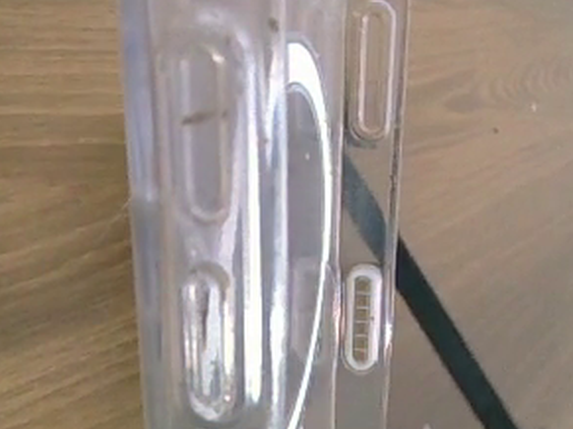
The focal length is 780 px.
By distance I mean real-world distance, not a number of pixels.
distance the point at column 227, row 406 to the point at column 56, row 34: 13 cm
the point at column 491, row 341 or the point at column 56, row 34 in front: the point at column 56, row 34
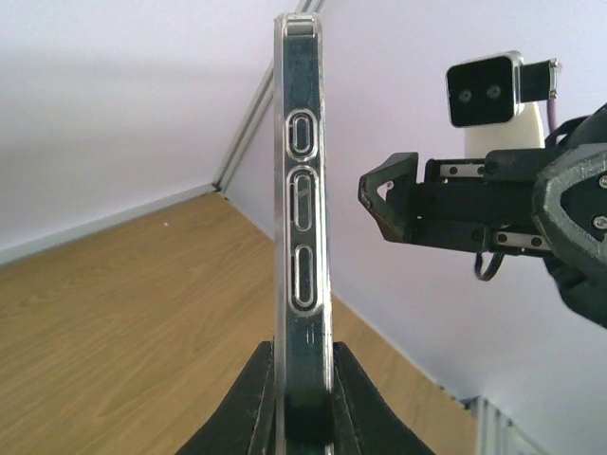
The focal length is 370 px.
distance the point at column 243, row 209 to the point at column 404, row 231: 66 cm
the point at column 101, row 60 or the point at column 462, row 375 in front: the point at column 101, row 60
